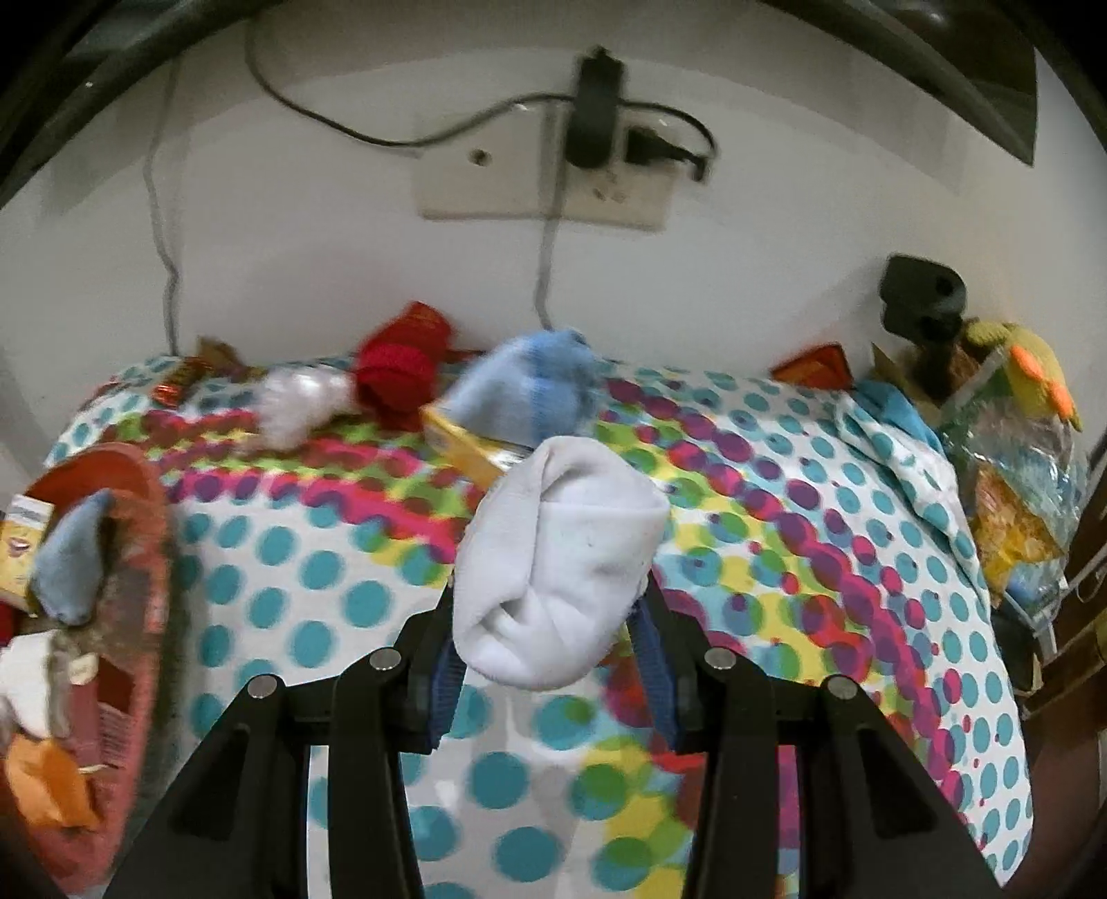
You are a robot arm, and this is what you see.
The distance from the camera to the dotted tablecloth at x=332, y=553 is 19.8 cm.
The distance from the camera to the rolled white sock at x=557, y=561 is 8.8 cm.
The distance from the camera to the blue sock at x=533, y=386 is 18.7 cm.
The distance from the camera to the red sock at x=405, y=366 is 24.1 cm.
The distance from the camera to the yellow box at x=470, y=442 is 22.0 cm.
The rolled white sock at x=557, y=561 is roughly 4.1 cm across.
